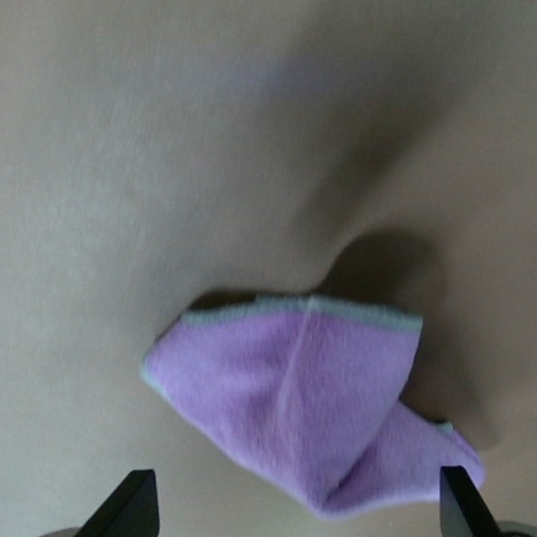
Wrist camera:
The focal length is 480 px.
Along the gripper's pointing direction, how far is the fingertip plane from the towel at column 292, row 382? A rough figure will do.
Roughly 4 centimetres.
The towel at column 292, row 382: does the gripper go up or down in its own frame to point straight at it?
Up.
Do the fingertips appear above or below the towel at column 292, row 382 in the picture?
Below.
